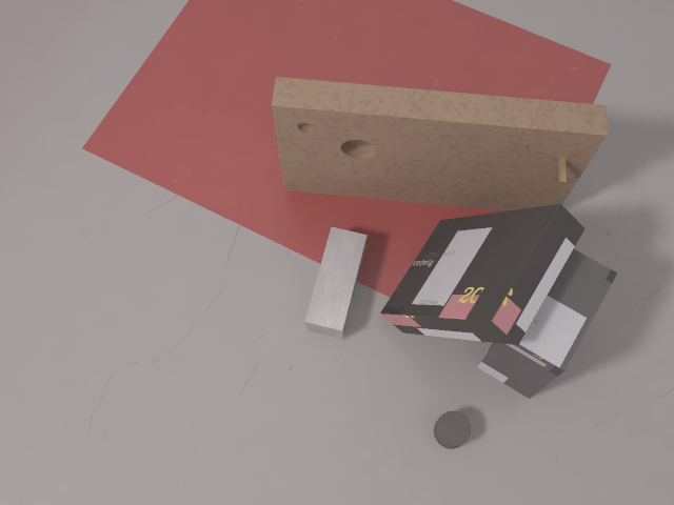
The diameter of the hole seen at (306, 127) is 0.011 m.
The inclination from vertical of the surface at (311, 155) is 0 degrees.
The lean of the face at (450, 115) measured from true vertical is 88 degrees.
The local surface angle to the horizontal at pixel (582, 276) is 0 degrees.
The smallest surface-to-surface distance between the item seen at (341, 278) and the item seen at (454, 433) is 0.083 m.
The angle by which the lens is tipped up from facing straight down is 21 degrees.
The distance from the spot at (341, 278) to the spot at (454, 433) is 0.125 m.
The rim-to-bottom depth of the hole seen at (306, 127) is 0.004 m.
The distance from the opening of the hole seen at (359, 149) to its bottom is 0.009 m.
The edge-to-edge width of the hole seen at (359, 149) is 0.024 m.
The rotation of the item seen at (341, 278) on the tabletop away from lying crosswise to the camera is 76 degrees.
